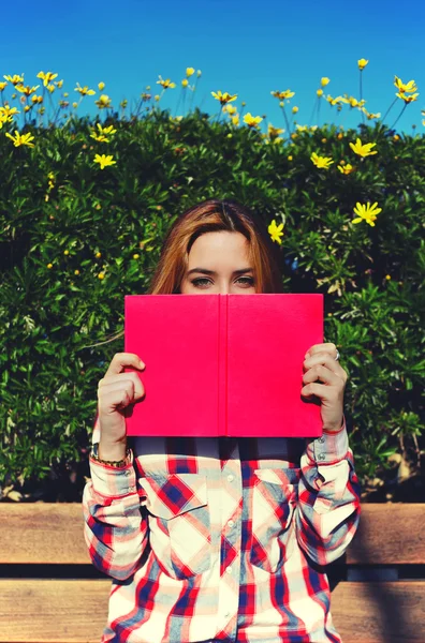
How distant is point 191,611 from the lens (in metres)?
1.69

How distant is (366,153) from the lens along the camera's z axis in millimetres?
2369

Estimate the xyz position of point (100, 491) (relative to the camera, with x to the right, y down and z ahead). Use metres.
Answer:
(-0.27, 0.41, 1.68)

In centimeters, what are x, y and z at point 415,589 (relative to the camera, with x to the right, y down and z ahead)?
(66, 88, 225)

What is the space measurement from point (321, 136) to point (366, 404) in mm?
987

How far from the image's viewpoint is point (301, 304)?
1.54 meters

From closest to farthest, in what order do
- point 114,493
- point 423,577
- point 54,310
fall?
point 114,493 → point 54,310 → point 423,577

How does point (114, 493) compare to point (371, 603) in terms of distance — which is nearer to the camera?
point (114, 493)

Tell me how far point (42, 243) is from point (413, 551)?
5.21 ft

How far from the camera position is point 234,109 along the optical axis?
9.20 feet

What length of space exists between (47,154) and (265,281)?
97cm

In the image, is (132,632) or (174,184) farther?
(174,184)

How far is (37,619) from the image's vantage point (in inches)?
90.0

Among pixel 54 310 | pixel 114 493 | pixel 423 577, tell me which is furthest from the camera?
pixel 423 577

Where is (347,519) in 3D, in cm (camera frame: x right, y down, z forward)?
(34, 50, 175)

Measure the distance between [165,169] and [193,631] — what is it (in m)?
1.47

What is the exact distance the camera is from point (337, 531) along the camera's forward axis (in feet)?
5.70

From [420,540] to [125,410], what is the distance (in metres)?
1.23

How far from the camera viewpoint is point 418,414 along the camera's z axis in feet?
7.79

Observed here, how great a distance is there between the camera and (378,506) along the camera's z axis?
2289 mm

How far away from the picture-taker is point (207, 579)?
67.0 inches

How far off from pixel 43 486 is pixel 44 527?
0.29 m

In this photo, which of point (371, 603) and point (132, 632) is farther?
point (371, 603)
